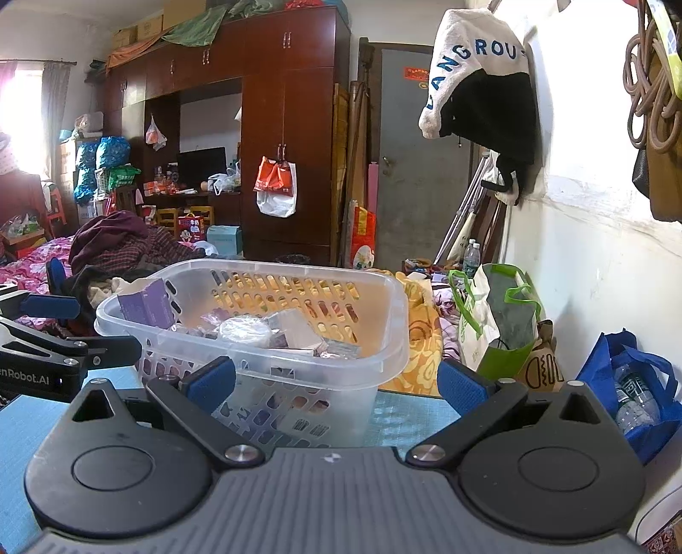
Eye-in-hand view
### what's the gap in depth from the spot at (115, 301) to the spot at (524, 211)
approx. 34.2 in

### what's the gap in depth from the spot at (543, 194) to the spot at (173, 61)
approx. 48.0 in

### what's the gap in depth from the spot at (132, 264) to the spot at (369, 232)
approx. 56.4 in

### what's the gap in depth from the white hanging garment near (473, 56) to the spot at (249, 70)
approx. 48.7 in

